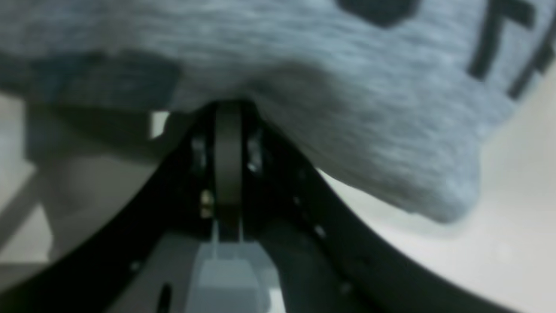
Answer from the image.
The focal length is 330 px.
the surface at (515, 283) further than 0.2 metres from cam nope
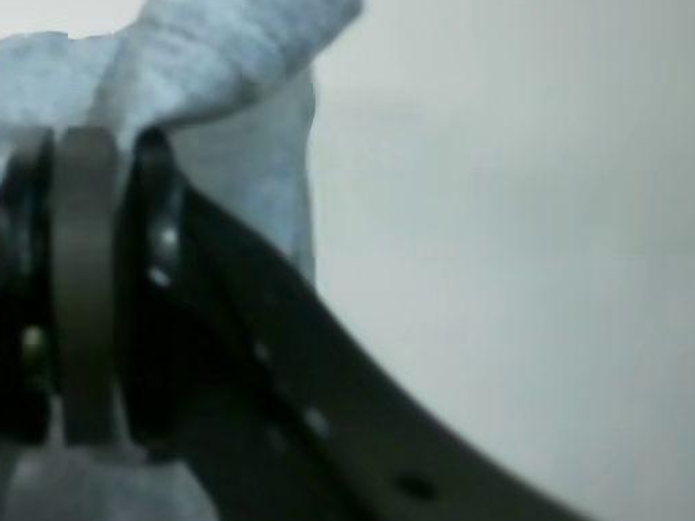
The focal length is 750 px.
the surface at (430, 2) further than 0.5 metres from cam nope
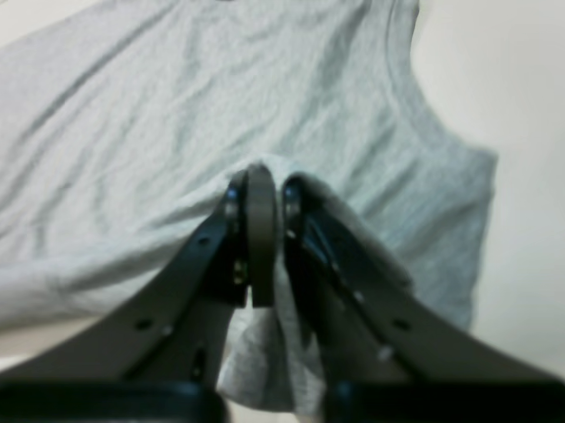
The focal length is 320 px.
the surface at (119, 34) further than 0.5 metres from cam nope
